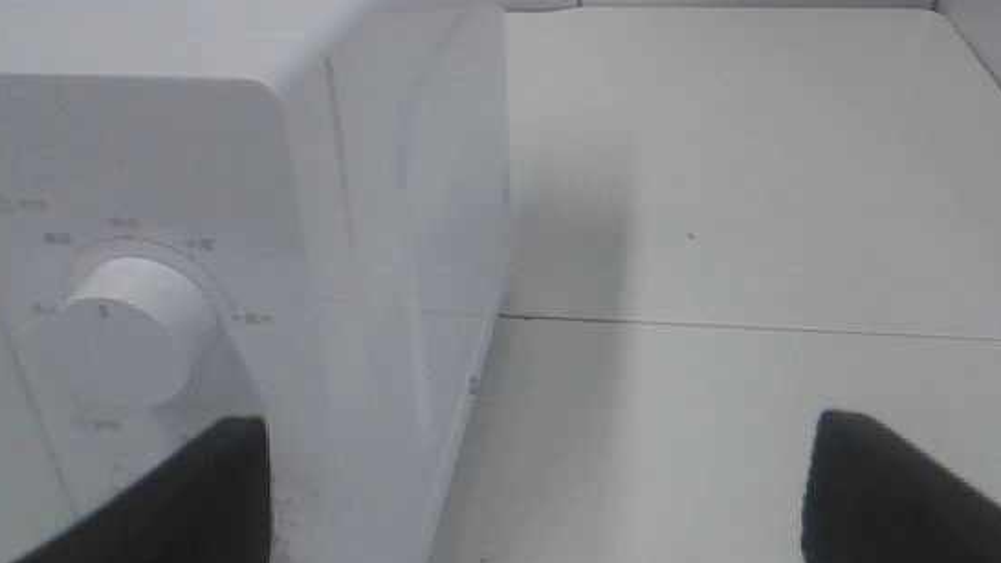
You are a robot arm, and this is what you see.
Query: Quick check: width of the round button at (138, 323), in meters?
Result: 0.035
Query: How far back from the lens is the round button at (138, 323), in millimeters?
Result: 232
